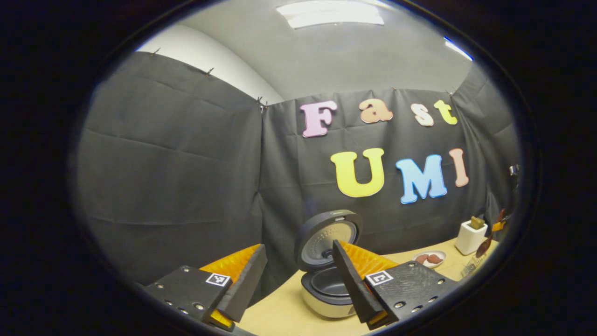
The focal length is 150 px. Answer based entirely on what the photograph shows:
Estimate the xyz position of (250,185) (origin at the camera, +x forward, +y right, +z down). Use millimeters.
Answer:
(1022, -339, 135)

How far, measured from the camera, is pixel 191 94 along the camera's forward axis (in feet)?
2.090

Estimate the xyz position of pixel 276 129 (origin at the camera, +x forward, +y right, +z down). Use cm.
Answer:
(120.8, -17.9, -38.2)

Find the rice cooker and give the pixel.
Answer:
[326,284]

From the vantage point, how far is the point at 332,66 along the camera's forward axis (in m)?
1.953

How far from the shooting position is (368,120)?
3.203 ft

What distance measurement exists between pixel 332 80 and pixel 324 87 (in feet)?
0.973

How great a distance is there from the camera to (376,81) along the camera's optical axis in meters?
2.071

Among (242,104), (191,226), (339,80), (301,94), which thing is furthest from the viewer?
(301,94)

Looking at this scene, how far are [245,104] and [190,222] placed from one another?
1.107 metres

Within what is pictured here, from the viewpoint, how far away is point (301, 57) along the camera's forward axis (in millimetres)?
1802

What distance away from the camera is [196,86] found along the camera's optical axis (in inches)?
26.01

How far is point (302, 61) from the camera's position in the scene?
6.275 feet

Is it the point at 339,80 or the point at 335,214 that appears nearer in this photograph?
the point at 335,214

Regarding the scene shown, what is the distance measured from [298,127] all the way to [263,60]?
1.918 m

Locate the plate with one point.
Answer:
(442, 255)

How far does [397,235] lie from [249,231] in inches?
38.72

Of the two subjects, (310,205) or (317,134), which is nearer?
(310,205)

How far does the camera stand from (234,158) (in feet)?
3.080
